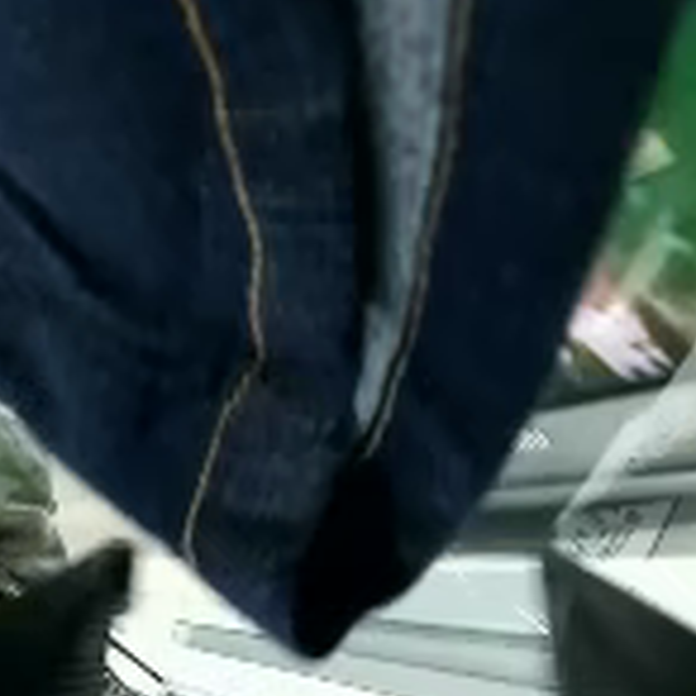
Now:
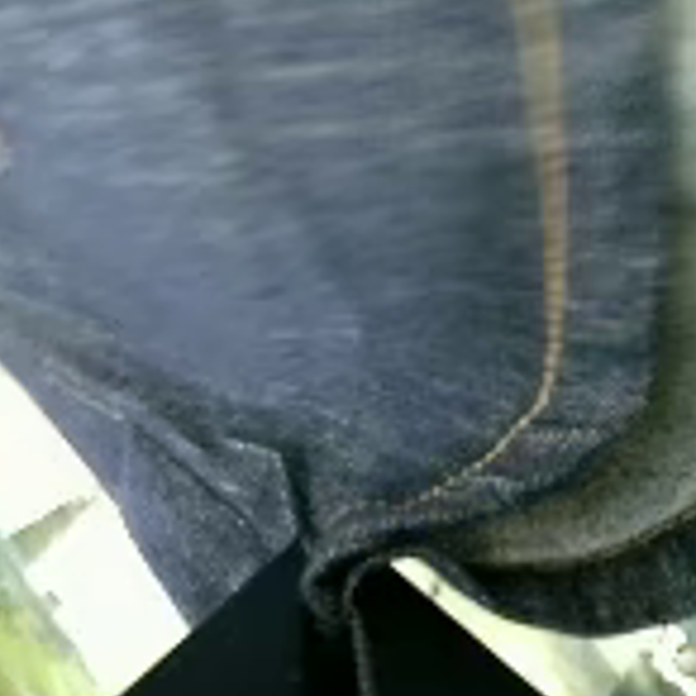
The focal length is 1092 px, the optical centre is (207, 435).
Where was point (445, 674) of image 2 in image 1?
on the gripper
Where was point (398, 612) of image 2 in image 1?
on the gripper
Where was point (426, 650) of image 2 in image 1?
on the gripper
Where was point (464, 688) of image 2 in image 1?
on the gripper
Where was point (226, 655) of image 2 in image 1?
on the gripper
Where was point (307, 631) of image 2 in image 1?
on the gripper
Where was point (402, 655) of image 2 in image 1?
on the gripper
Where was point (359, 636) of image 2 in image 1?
on the gripper
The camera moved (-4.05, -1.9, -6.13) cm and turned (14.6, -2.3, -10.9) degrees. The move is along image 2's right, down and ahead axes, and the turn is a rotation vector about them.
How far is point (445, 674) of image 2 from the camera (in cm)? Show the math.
Same point in image 1: it moves with the camera, so can't triangulate
Estimated depth ~ 11.9 cm
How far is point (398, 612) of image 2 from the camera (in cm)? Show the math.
Same point in image 1: it moves with the camera, so can't triangulate
Estimated depth ~ 13.6 cm
